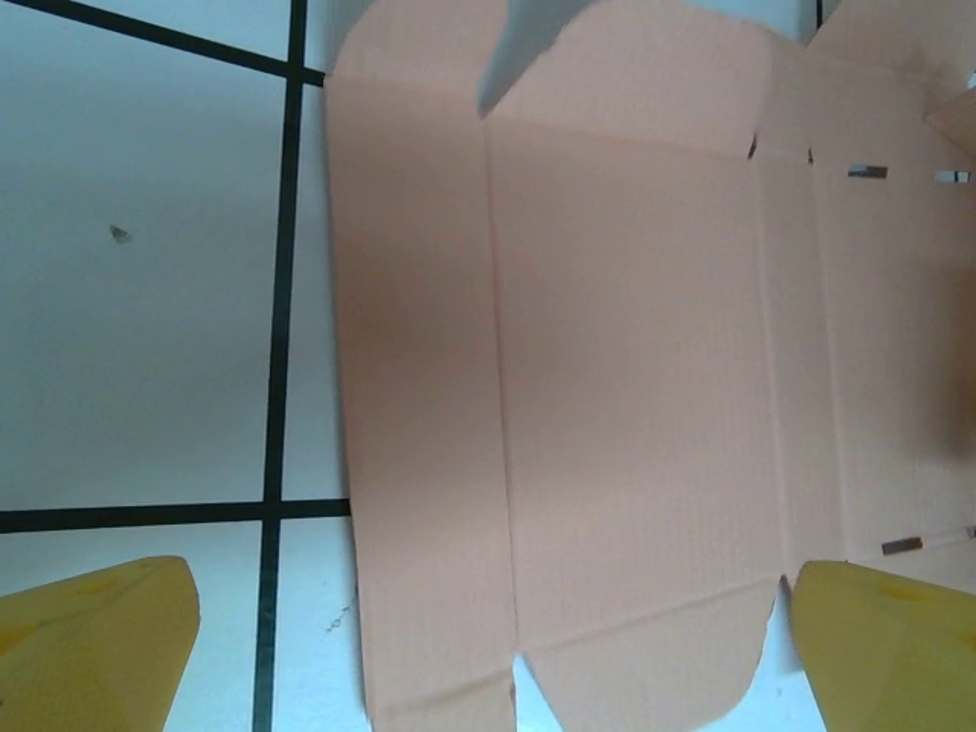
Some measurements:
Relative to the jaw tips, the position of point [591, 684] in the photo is lower.
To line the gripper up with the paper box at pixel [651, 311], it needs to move 5 cm to the right.
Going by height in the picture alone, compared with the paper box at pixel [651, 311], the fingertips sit lower.
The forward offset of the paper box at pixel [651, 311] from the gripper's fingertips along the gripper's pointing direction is 11 cm.
